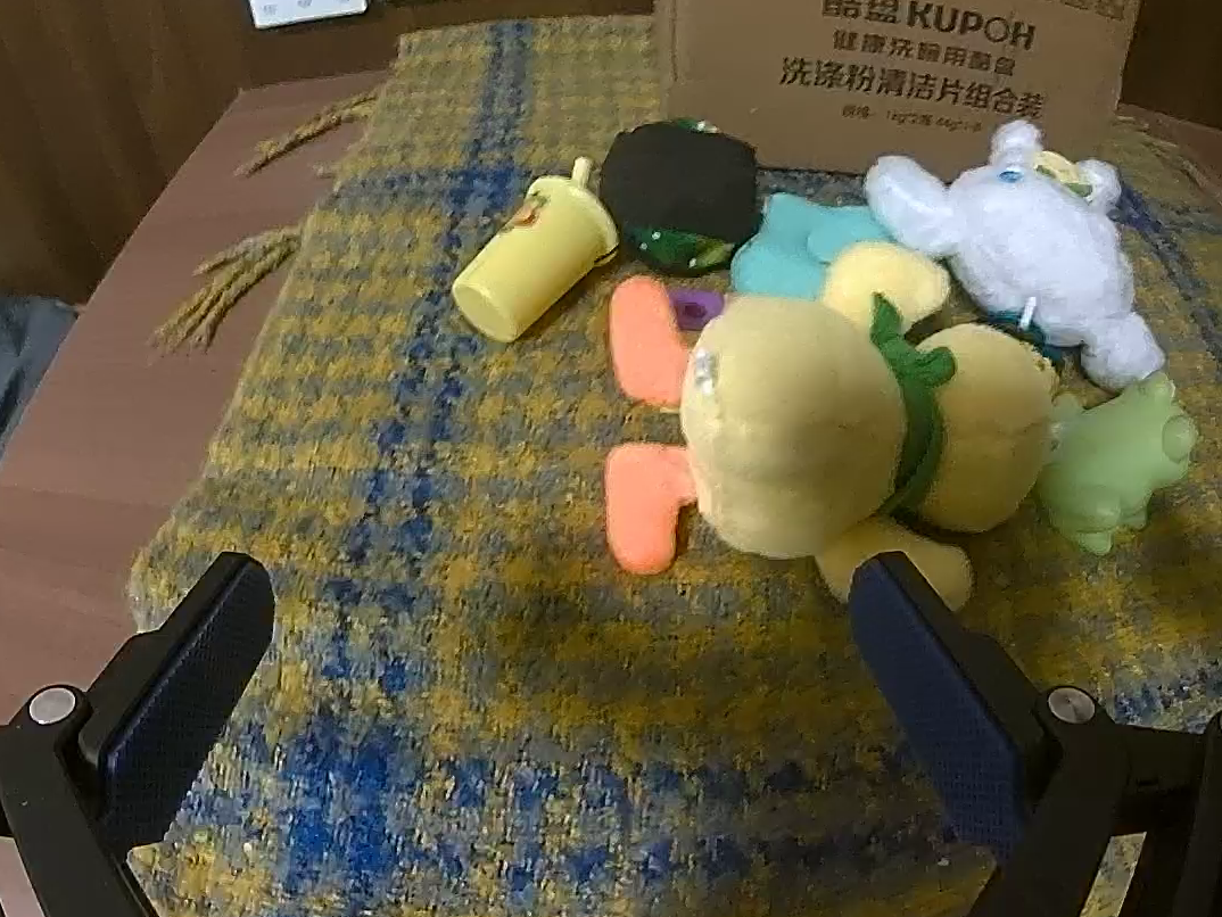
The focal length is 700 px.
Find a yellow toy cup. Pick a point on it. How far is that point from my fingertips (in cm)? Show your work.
Where the fingertips would meet: at (561, 543), depth ~ 13.1 cm
Yellow toy cup: at (530, 269), depth ~ 24.2 cm
Forward = object depth - fingertip depth = 24.2 - 13.1 = 11.1 cm
Right of the fingertips ~ -1.1 cm
Down from the fingertips ~ -6.6 cm
Total distance = sqrt(forward**2 + right**2 + down**2) = sqrt(11.1**2 + (-1.1)**2 + (-6.6)**2) = 13.0 cm
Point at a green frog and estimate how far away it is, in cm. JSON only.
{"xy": [1120, 459], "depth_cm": 16.5}
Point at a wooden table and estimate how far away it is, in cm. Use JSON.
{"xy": [101, 385], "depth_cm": 27.1}
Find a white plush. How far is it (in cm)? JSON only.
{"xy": [1023, 259], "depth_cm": 19.8}
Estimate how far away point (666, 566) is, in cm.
18.5
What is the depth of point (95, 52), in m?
0.436
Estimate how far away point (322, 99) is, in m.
0.436
